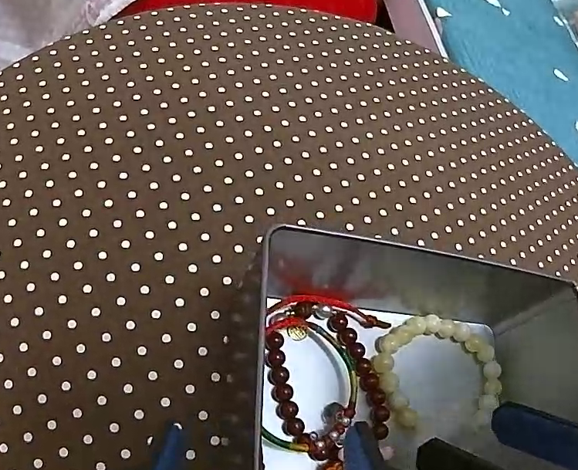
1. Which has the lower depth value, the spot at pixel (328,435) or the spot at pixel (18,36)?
The spot at pixel (328,435) is closer to the camera.
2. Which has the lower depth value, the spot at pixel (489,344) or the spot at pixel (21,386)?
The spot at pixel (21,386) is closer to the camera.
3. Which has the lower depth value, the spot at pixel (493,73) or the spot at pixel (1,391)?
The spot at pixel (1,391) is closer to the camera.
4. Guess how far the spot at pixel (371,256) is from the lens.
About 17.1 cm.
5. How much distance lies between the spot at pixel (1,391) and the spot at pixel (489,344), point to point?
Roughly 23.0 cm.
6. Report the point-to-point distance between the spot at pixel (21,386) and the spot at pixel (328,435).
Looks like 12.9 cm.
